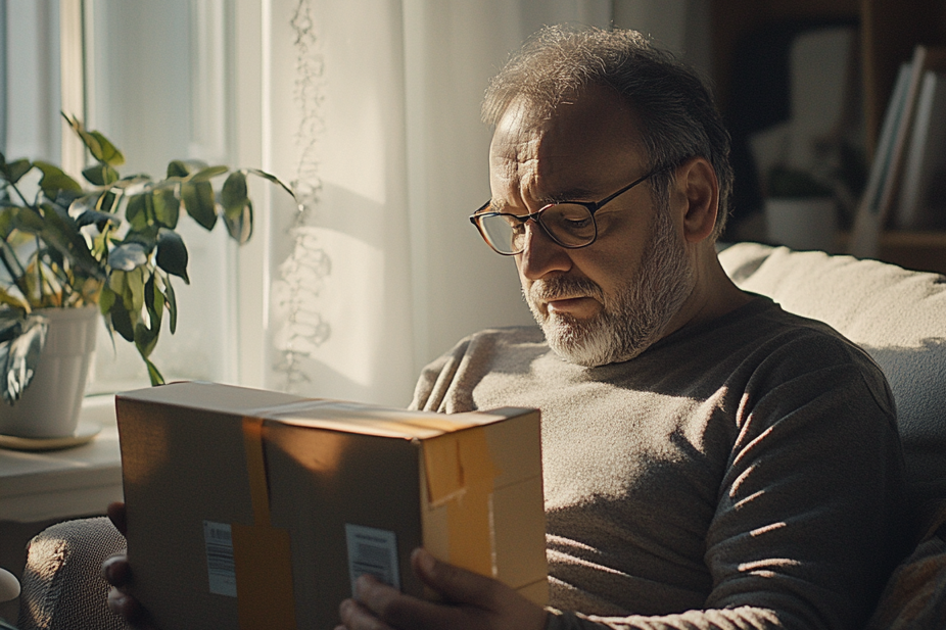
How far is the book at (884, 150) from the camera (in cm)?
250.8
